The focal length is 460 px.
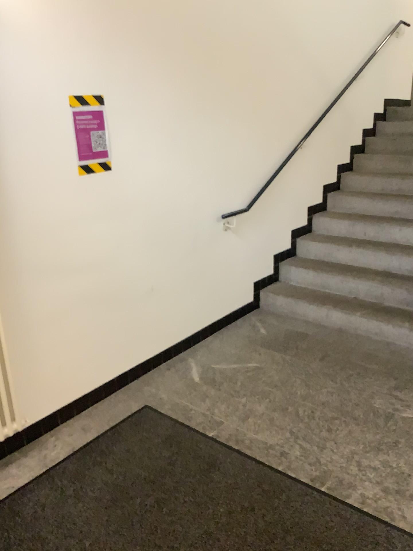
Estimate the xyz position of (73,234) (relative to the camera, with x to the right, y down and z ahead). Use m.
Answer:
(-0.67, -0.18, 2.33)

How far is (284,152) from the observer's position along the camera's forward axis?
12.5 feet

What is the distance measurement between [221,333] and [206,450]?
128cm

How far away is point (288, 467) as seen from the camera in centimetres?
209

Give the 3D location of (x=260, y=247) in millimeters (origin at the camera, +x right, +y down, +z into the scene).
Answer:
(448, -180, 3791)

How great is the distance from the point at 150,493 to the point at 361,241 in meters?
2.79

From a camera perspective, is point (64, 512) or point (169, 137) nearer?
point (64, 512)

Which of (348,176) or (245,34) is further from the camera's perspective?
(348,176)

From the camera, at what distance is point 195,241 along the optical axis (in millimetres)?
3129

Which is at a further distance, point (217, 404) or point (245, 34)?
point (245, 34)

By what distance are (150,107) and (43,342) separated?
54.9 inches

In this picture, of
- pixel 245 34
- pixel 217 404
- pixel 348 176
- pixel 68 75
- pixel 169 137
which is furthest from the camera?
pixel 348 176

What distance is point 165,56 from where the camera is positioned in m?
2.61

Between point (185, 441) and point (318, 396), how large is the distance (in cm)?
83

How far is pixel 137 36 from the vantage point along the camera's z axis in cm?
243

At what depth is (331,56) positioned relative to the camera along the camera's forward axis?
4207mm

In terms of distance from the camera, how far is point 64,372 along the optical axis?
96.0 inches

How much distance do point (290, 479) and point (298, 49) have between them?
10.6 ft

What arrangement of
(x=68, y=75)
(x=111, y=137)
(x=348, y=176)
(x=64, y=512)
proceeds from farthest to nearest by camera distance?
(x=348, y=176) → (x=111, y=137) → (x=68, y=75) → (x=64, y=512)

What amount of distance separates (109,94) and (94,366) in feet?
4.79

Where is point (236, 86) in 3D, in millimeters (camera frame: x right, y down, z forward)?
(212, -1254, 3164)

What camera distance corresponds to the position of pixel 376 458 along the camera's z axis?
83.9 inches

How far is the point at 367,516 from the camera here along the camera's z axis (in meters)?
1.82
